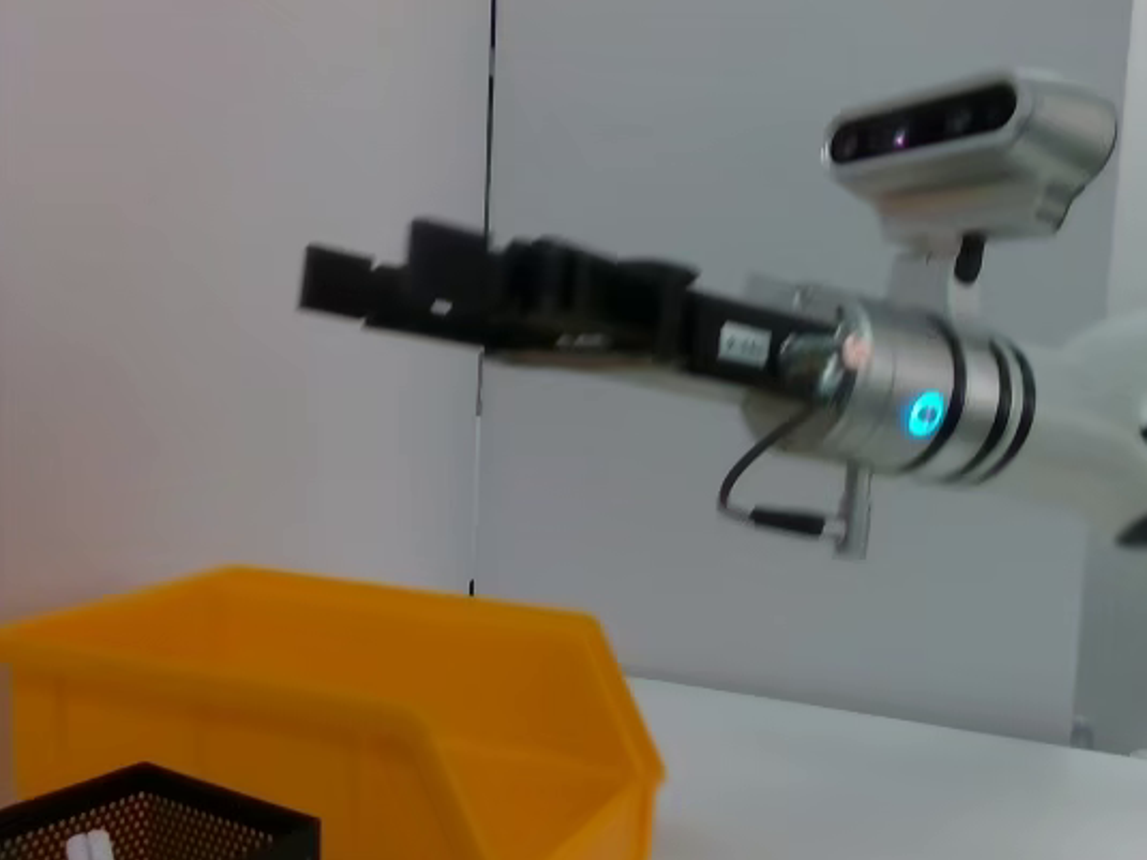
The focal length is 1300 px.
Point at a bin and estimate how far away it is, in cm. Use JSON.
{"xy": [333, 732], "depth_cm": 42.2}
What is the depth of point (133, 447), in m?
0.604
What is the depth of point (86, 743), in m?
0.466
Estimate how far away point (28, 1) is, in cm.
52.7
